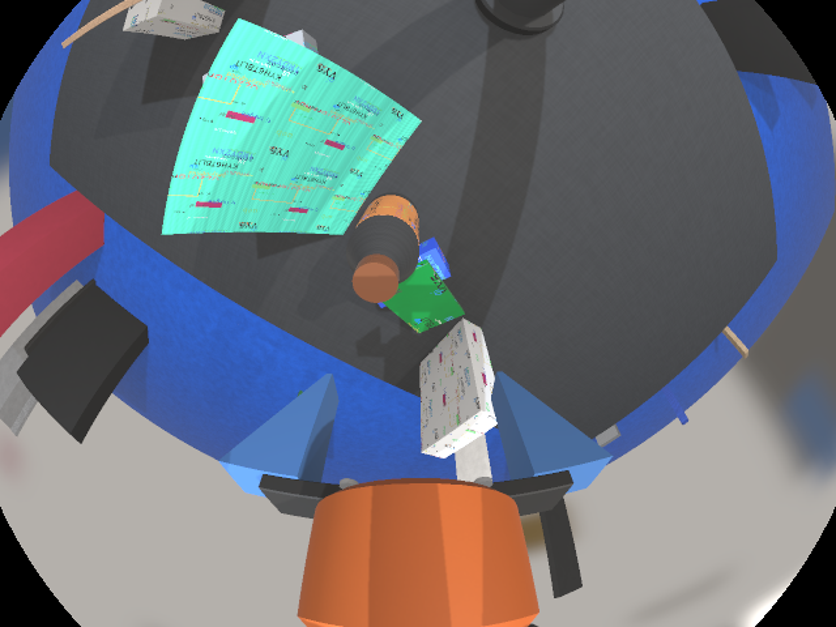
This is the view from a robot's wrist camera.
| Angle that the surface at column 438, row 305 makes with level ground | 24° |
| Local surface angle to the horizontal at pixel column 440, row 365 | 90° |
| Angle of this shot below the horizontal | 54° |
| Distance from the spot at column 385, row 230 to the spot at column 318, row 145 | 9 centimeters |
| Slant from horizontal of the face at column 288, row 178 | 52° |
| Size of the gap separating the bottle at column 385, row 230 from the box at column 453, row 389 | 13 centimeters |
